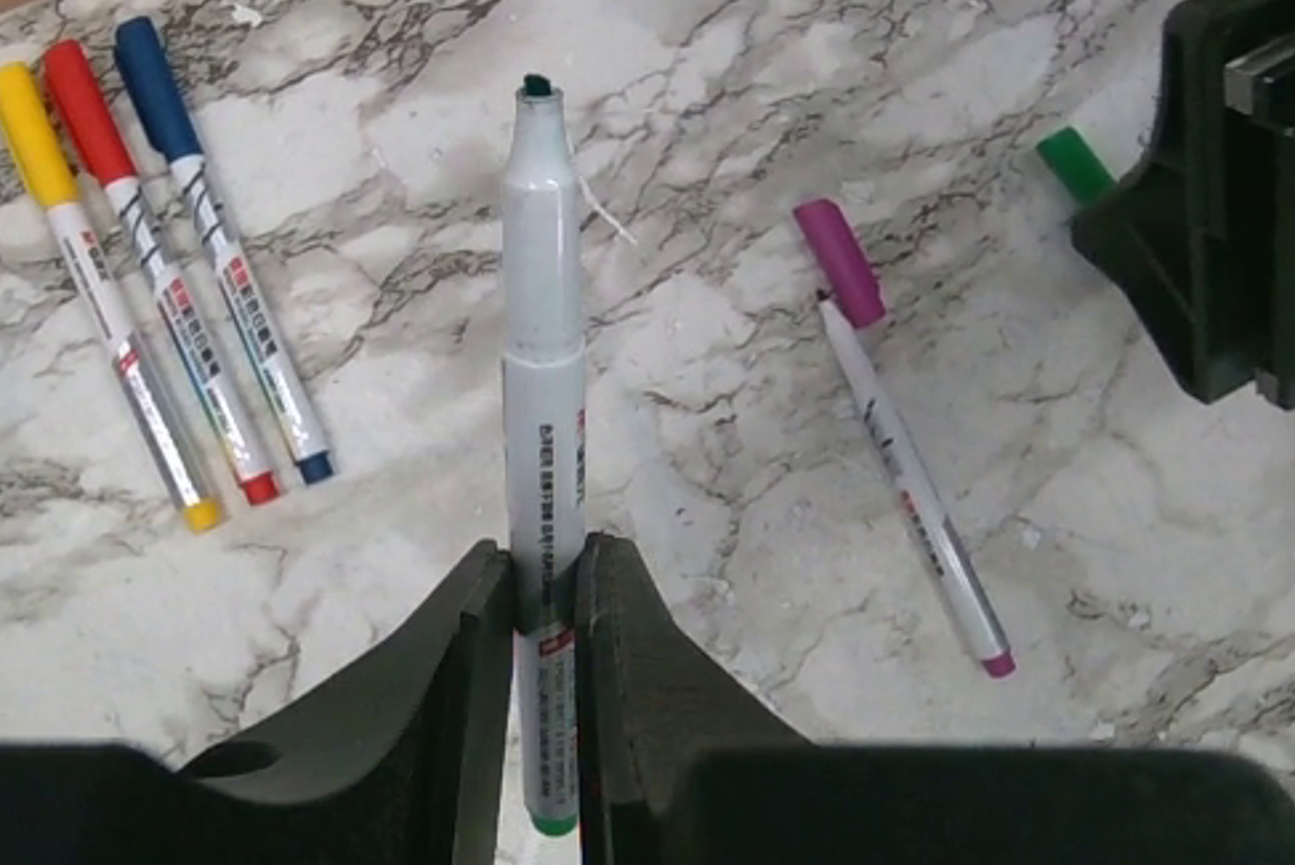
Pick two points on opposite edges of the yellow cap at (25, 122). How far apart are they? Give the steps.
Physical size: about 4.0 cm
Edges: (3, 68), (58, 204)
Size in pixels = sqrt((58 - 3)^2 + (204 - 68)^2) = 147 px
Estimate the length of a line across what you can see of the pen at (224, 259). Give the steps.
Physical size: about 14.0 cm
Edges: (125, 21), (317, 480)
Size in pixels = sqrt((317 - 125)^2 + (480 - 21)^2) = 498 px
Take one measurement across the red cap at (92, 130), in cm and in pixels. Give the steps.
Physical size: about 4.1 cm
Edges: (54, 45), (114, 179)
Size in pixels = sqrt((114 - 54)^2 + (179 - 45)^2) = 147 px
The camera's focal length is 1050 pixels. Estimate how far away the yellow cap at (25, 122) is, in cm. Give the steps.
Distance from the camera = focal length * physical size / size in pixels = 1050 * 4.0 / 147 = 28.6 cm
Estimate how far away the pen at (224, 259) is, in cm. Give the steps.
Distance from the camera = focal length * physical size / size in pixels = 1050 * 14.0 / 498 = 29.5 cm
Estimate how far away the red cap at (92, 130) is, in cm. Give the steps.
Distance from the camera = focal length * physical size / size in pixels = 1050 * 4.1 / 147 = 29.3 cm
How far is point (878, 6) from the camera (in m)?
0.326
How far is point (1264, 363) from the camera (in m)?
0.240
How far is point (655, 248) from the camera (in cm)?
31.9
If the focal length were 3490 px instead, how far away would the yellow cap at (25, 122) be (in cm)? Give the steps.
Distance from the camera = focal length * physical size / size in pixels = 3490 * 4.0 / 147 = 95.0 cm
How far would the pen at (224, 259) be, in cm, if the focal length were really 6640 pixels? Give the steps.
Distance from the camera = focal length * physical size / size in pixels = 6640 * 14.0 / 498 = 186.7 cm
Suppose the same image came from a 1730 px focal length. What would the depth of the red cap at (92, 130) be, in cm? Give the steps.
Distance from the camera = focal length * physical size / size in pixels = 1730 * 4.1 / 147 = 48.3 cm
